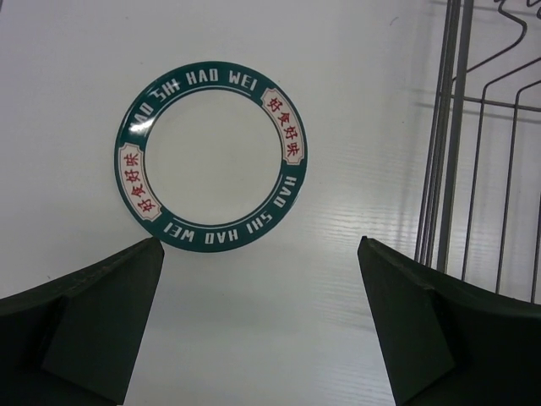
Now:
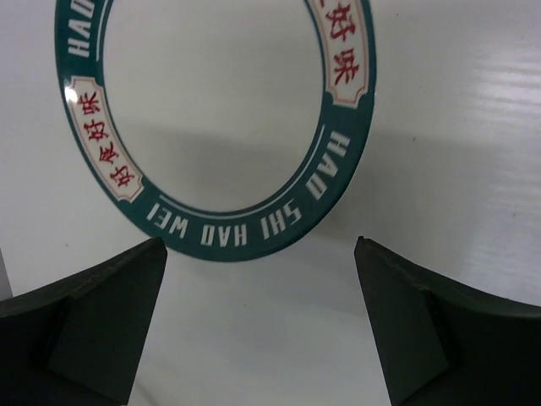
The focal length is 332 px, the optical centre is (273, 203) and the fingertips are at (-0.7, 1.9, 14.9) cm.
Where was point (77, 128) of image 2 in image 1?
[120, 173]
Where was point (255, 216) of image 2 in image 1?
[242, 224]
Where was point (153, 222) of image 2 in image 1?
[168, 233]
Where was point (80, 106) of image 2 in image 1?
[125, 160]
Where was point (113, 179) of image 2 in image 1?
[140, 207]
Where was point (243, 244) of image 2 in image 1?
[236, 239]
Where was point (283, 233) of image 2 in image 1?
[262, 228]
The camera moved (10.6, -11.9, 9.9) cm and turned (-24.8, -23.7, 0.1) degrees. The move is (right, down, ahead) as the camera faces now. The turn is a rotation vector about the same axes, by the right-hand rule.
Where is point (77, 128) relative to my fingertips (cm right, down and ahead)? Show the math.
Match in image 1: (120, 173)
Lens distortion: small
With the camera's turn undone = (120, 173) rotated by (24.8, 23.7, -0.1) degrees = (259, 22)
Disparity in x = 259 − 77 = 182 px
Pixels from centre = 259 − 273 = -14 px
Depth = (focal length × move right − pixels from centre × move ahead) / disparity = (332 × 10.6 − (-14) × 9.9) / 182 = (3519.2 − (-138.6)) / 182 = 3657.8 / 182 = 20.1 cm
Right of the camera = (x − centre x) × depth / focal length = (77 − 273) × 20.1 / 332 = -11.9 cm
Down from the camera = (y − centre y) × depth / focal length = (128 − 203) × 20.1 / 332 = -4.5 cm
From the fingertips = (right, down, depth) − fingertips = (-11.9, -4.5, 20.1) − (-0.7, 1.9, 14.9) = (-11.2, -6.4, 5.2) cm
Is that point where the fingertips would close? no
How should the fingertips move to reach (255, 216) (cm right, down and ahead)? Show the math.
Match in image 1: (242, 224)
Lens distortion: small
With the camera's turn undone = (242, 224) rotated by (24.8, 23.7, -0.1) degrees = (388, 69)
Disparity in y = 69 − 216 = -147 px
Pixels from centre = 69 − 203 = -134 px
Depth = (focal length × move down − pixels from centre × move ahead) / disparity = (332 × (-11.9) − (-134) × 9.9) / (-147) = (-3950.8 − (-1326.6)) / (-147) = -2624.2 / (-147) = 17.9 cm
Right of the camera = (x − centre x) × depth / focal length = (255 − 273) × 17.9 / 332 = -1.0 cm
Down from the camera = (y − centre y) × depth / focal length = (216 − 203) × 17.9 / 332 = 0.7 cm
From the fingertips = (right, down, depth) − fingertips = (-1.0, 0.7, 17.9) − (-0.7, 1.9, 14.9) = (-0.3, -1.2, 3.0) cm
Is that point where the fingertips would close? no
